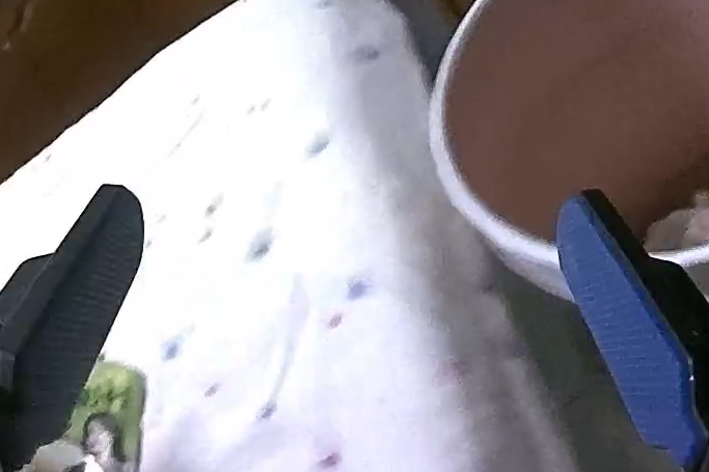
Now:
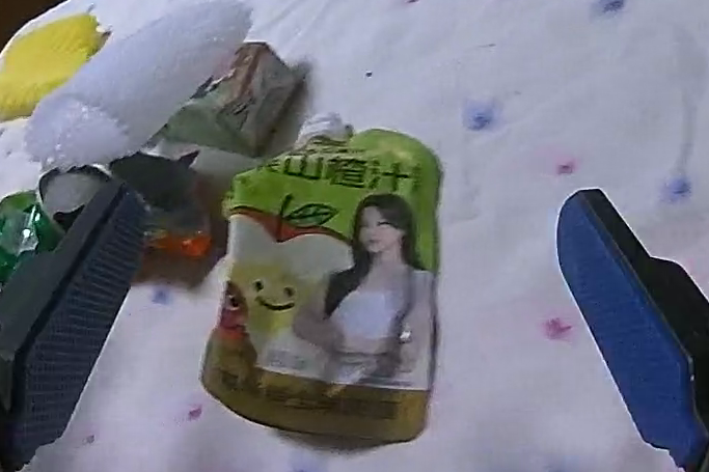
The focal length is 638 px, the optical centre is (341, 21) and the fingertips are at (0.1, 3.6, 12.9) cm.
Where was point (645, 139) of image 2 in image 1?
[258, 370]
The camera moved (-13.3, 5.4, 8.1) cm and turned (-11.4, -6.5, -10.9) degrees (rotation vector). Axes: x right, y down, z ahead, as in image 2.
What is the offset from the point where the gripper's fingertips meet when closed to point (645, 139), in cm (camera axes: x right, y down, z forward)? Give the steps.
Same point in image 1: (258, 370)
Lens distortion: too large to triangulate
Estimated depth ≈ 19.6 cm
Right of the camera ≈ 10.3 cm
Down from the camera ≈ 4.0 cm
Offset = (right, down, depth) − fingertips = (10.3, 4.0, 19.6) − (0.1, 3.6, 12.9) = (10.2, 0.4, 6.7) cm
Would the fingertips close on that exact spot? no
